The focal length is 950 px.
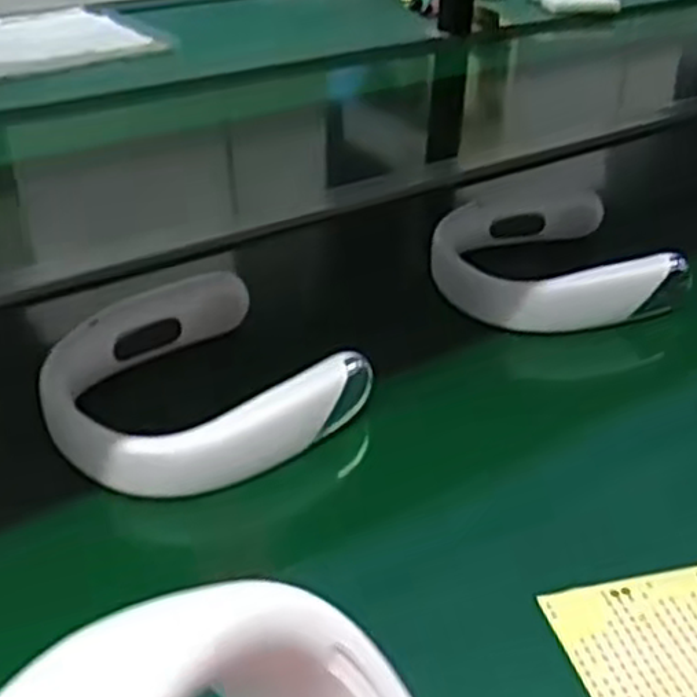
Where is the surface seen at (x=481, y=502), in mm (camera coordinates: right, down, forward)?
(126, 146, 890)

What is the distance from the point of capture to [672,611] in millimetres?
530

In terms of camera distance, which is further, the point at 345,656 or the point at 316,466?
the point at 316,466

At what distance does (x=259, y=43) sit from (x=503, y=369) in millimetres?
856

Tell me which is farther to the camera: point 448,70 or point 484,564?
point 448,70

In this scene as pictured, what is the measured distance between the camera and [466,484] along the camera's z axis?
0.900 meters

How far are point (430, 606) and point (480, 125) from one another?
1.824m

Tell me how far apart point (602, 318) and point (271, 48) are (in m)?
0.873

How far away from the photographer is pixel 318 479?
69.4 centimetres

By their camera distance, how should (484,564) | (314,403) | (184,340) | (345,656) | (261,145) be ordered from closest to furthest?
(345,656), (314,403), (184,340), (484,564), (261,145)

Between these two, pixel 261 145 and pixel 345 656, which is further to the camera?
pixel 261 145

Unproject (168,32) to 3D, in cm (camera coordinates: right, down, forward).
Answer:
(-27.2, -47.8, 147.1)

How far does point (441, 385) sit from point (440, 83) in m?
0.847

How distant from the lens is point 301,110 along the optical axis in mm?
1871

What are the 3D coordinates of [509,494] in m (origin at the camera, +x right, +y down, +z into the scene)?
(0.148, 0.135, 0.866)

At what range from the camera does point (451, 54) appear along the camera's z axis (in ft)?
5.159

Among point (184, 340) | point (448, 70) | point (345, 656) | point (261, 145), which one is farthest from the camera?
point (261, 145)

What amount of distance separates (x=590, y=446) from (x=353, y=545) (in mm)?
310

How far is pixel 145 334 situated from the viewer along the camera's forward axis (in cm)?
74.2

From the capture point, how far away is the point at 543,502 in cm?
83.6

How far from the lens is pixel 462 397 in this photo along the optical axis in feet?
2.943

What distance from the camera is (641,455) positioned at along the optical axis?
74.3cm

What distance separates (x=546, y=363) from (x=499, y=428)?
8.1 centimetres
